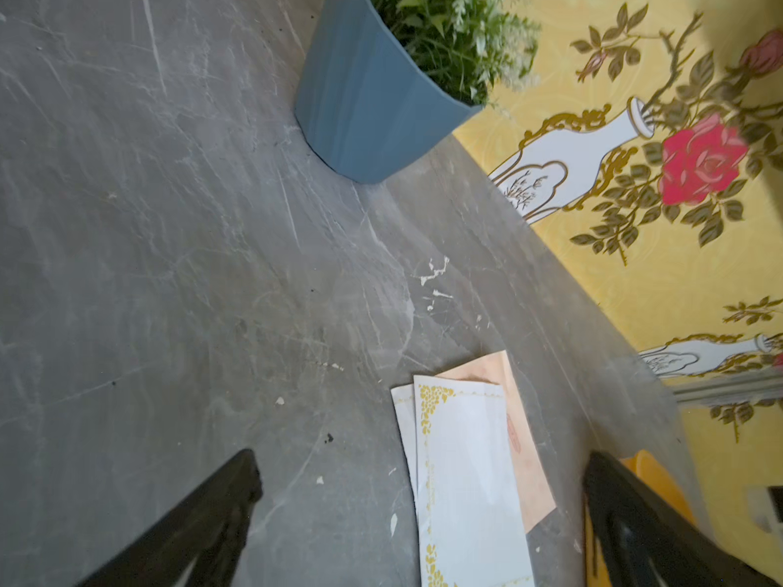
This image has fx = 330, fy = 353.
Work out how far left or right the small potted plant is from the claw. (Unit: cm)
=> I'd say 0.3 cm to the left.
Work out how far left or right the paper @ (472, 542) is from the claw. (Unit: cm)
=> I'd say 4.0 cm to the right.
Along the approach direction, how far must the gripper still advance to reach the small potted plant? (Unit: cm)
=> Still 17.6 cm.
if the hand moves 20 cm straight ahead, does it still fall short of the paper @ (472, 542)
Yes or no?
=> No
